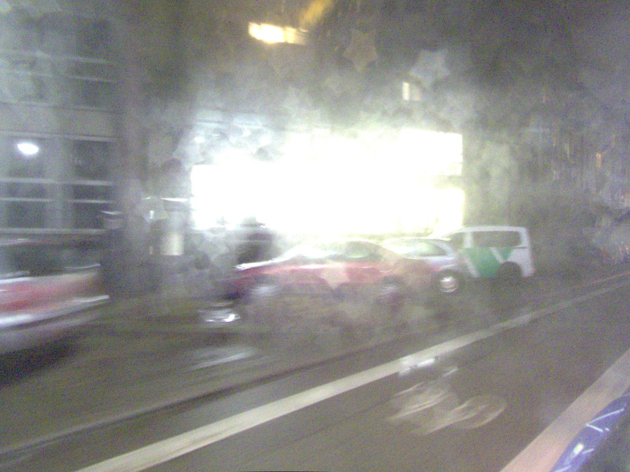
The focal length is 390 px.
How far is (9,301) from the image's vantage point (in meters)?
3.55

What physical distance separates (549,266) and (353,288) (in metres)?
10.4

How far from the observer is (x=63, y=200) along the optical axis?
11.4 metres

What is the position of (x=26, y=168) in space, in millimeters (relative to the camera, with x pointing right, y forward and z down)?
(-11549, 14768, -2585)

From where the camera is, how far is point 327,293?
8058mm

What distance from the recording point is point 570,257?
15532mm

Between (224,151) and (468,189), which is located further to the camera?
(468,189)

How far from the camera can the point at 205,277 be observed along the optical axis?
11.7m

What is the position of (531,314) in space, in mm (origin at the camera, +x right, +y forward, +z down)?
(6376, 12163, 2249)

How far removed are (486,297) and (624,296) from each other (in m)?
3.46

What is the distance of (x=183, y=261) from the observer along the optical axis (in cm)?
1259

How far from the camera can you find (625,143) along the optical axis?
58148mm

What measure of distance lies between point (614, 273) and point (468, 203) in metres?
11.8

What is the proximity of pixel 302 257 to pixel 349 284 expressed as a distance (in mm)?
1098

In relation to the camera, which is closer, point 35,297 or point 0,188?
point 35,297

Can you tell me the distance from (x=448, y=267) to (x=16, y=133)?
12881 mm

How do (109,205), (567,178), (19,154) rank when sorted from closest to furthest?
(109,205) → (19,154) → (567,178)

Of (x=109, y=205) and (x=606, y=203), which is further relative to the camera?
(x=606, y=203)

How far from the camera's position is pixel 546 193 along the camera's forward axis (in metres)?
34.5

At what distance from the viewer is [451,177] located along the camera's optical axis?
1047 inches

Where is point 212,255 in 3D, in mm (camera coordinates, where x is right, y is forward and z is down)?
(-3201, 11983, 598)

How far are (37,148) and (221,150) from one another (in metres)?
6.75

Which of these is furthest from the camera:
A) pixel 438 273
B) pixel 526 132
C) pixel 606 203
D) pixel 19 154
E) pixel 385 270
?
pixel 606 203
